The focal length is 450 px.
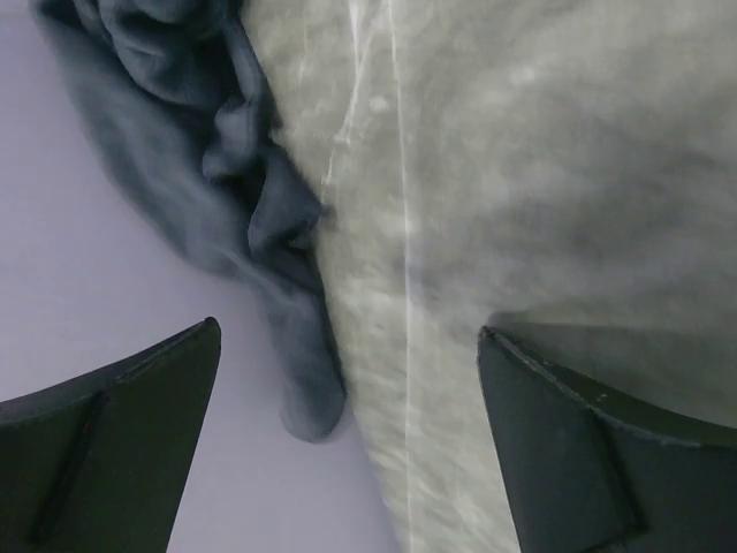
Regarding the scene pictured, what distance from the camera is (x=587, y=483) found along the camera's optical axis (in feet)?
0.251

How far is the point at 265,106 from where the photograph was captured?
21.5 centimetres

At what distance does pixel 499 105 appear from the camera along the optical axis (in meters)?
0.115

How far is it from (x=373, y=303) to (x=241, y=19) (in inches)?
5.79

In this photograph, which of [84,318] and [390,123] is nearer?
[390,123]

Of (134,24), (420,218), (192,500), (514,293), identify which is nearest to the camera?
(514,293)

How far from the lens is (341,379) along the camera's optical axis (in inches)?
10.55

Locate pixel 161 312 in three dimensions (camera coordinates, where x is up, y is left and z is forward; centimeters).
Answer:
(-2.0, 12.1, 26.6)

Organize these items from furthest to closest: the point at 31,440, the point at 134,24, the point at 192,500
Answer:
the point at 192,500
the point at 134,24
the point at 31,440

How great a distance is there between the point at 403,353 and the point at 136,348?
0.529 feet

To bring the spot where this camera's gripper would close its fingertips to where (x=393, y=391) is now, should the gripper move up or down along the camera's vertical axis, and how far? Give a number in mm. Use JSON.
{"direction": "down", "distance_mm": 37}

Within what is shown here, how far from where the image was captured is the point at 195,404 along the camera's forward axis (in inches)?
5.05

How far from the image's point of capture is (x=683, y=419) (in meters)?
0.075

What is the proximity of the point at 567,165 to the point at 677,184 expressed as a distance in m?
0.024

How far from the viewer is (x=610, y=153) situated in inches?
3.81

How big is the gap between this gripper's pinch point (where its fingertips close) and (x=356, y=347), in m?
0.088

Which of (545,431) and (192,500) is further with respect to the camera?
(192,500)

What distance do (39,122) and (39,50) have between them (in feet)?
0.121

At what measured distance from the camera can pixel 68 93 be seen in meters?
0.236

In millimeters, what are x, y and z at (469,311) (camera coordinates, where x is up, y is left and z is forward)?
(-11, -35, 154)

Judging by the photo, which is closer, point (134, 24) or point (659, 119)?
point (659, 119)

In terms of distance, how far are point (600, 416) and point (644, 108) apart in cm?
6.0

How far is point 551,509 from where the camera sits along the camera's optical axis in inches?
3.61

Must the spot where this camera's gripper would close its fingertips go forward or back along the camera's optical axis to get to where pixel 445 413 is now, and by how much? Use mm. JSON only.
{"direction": "forward", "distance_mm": 40}

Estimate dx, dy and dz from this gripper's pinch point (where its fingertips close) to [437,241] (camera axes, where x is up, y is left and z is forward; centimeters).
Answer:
(3.1, -3.0, 0.5)

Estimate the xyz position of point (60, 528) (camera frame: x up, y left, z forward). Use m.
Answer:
(-0.042, 0.052, 0.075)

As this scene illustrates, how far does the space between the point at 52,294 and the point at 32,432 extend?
20.8 cm
